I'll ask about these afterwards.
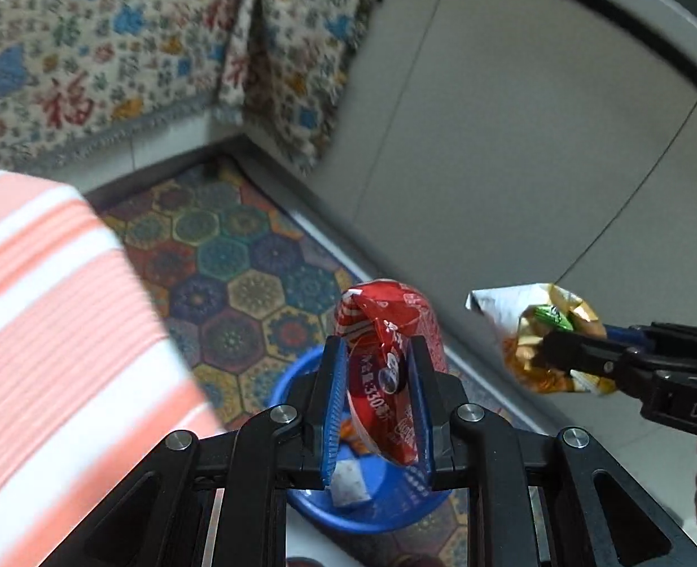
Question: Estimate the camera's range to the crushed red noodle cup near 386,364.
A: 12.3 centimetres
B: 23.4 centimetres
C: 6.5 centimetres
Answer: A

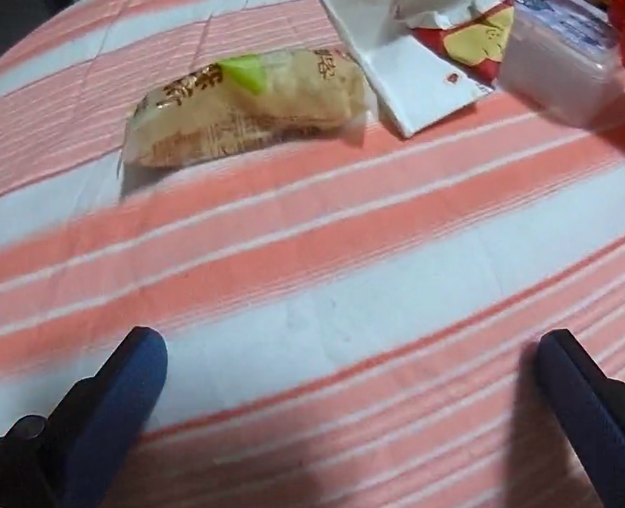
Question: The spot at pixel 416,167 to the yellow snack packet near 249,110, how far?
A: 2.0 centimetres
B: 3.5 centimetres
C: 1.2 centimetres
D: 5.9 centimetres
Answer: D

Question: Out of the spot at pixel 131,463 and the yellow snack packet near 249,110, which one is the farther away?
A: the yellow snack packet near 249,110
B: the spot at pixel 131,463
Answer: A

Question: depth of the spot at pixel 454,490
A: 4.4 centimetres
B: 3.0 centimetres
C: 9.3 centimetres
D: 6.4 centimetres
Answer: C

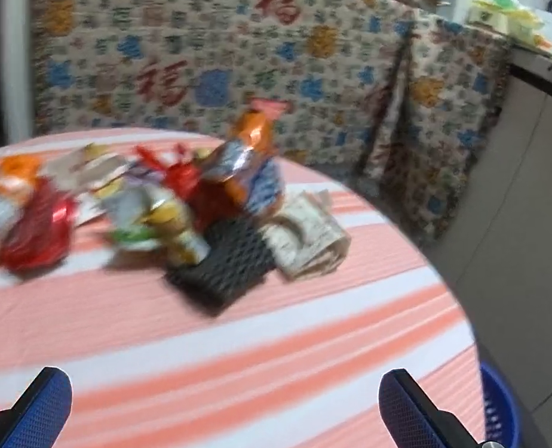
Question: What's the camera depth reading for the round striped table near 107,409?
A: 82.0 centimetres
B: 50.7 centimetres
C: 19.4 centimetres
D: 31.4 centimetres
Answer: C

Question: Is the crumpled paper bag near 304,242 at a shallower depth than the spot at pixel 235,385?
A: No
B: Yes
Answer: A

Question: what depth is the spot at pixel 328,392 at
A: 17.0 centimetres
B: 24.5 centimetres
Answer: B

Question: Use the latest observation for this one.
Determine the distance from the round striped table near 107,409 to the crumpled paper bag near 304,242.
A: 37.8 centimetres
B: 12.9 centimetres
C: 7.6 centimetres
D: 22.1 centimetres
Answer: D

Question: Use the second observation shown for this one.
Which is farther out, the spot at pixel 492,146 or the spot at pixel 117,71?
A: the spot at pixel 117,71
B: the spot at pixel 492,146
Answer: A

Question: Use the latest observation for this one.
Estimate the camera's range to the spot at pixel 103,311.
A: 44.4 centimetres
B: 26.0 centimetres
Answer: B

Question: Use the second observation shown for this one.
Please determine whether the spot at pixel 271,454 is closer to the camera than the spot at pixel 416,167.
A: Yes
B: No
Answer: A

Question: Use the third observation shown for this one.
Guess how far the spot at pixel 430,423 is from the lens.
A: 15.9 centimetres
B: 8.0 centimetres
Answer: B

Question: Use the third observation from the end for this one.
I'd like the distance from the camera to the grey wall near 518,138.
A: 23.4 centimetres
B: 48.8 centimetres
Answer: B

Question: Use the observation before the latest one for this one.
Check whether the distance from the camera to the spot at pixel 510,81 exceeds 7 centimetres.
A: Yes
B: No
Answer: A

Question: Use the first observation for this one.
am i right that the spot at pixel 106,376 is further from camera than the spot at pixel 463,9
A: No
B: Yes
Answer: A

